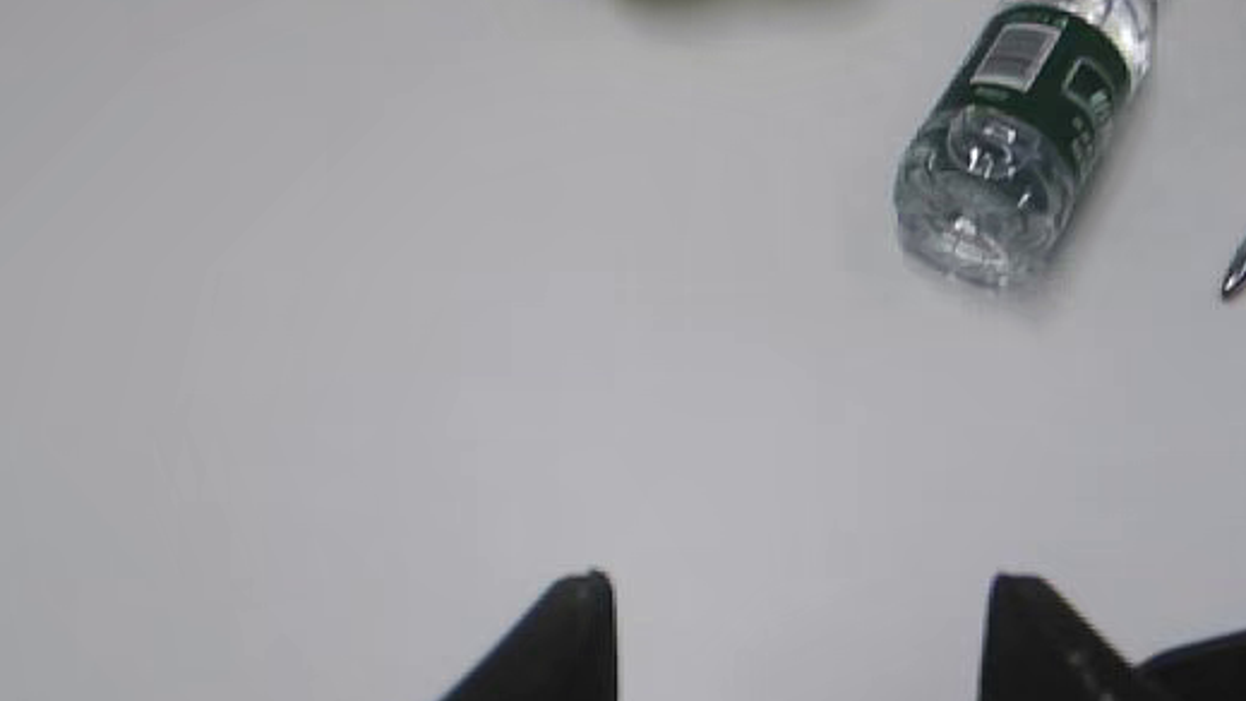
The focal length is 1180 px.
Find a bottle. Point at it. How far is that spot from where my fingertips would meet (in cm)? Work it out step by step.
Where the fingertips would meet: at (795, 693), depth ≈ 12.0 cm
Bottle: at (1028, 111), depth ≈ 37.9 cm
Forward = object depth − fingertip depth = 37.9 − 12.0 = 25.9 cm
Right of the fingertips ≈ 8.1 cm
Down from the fingertips ≈ -11.0 cm
Total distance = √(forward² + right² + down²) = √(25.9² + 8.1² + (-11.0)²) = 29.3 cm
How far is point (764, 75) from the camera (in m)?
0.469
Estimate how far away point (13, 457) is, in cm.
38.7
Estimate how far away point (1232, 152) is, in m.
0.440
